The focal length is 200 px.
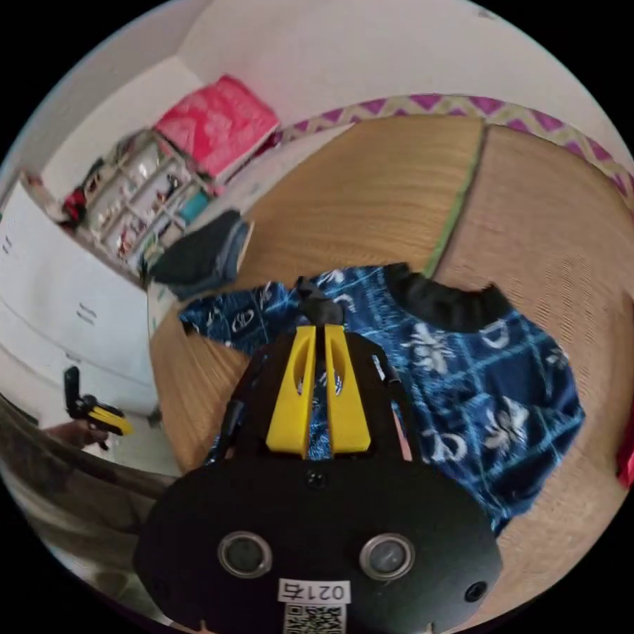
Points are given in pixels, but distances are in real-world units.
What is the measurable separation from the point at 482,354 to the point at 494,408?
0.309 feet

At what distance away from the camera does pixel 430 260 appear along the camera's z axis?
0.394 m

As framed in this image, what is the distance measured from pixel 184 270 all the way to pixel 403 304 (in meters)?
0.769

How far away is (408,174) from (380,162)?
0.638ft

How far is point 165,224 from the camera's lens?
5.487ft

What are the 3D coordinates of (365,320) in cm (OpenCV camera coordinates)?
(9.2, 0.5, 36.8)

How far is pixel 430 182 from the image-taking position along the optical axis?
50.5 centimetres

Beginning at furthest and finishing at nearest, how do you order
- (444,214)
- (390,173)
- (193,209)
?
(193,209) → (390,173) → (444,214)

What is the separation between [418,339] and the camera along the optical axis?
316 mm

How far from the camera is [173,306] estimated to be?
0.934m

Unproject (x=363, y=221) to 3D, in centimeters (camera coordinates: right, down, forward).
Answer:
(13.6, -28.3, 54.0)

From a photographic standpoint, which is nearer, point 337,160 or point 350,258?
point 350,258

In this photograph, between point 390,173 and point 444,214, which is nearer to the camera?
point 444,214

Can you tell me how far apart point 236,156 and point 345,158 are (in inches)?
54.03

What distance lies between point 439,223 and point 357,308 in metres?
0.330

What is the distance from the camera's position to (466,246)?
0.370 meters

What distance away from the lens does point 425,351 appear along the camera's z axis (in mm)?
301

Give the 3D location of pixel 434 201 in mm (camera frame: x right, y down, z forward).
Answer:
(338, -343, 464)

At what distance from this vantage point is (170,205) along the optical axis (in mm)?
1593

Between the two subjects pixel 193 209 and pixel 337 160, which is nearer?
pixel 337 160

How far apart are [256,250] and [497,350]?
801 mm

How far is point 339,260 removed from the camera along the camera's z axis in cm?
50.6

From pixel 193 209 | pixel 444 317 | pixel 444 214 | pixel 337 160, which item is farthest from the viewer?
pixel 193 209
